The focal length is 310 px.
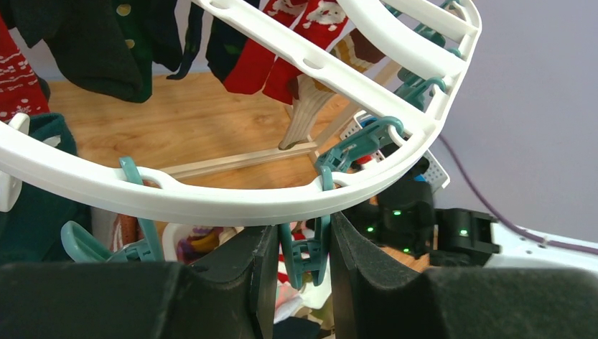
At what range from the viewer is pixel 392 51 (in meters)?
0.20

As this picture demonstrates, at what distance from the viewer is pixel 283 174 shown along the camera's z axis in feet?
2.32

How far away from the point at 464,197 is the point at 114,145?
870 millimetres

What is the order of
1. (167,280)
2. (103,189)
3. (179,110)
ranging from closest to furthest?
(167,280) < (103,189) < (179,110)

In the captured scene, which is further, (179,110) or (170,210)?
(179,110)

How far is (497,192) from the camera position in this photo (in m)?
0.80

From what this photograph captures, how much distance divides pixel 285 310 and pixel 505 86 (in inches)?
28.15

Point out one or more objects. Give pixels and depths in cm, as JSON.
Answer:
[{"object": "teal clothespin", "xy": [306, 259], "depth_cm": 12.5}]

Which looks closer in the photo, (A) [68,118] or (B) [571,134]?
(A) [68,118]

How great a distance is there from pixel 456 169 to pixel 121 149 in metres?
0.83

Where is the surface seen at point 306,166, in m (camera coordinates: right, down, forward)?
(0.018, -0.008, 0.748)

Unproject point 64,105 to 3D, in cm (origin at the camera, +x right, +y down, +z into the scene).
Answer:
(-41.0, -11.2, 54.6)

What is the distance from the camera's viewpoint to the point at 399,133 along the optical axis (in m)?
0.14

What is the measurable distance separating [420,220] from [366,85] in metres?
0.30

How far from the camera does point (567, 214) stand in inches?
27.38

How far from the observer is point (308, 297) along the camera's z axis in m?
0.53

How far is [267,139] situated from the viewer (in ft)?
2.41

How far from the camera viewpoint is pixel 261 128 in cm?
74.2
